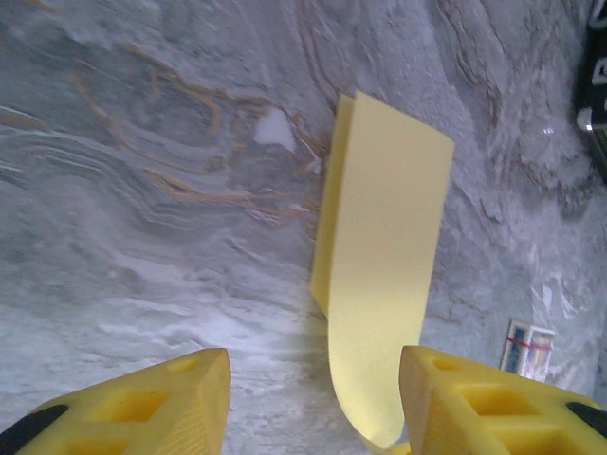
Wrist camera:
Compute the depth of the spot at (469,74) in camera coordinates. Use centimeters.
roughly 26 cm
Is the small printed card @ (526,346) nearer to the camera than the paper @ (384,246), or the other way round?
the paper
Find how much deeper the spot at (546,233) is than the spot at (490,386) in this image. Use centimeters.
roughly 30 cm
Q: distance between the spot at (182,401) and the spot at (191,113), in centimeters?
roughly 11 cm
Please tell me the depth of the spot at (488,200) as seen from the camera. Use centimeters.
roughly 29 cm
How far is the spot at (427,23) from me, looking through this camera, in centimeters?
roughly 22 cm
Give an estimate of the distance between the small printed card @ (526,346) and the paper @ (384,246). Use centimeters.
roughly 20 cm
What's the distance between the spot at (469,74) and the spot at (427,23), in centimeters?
roughly 5 cm
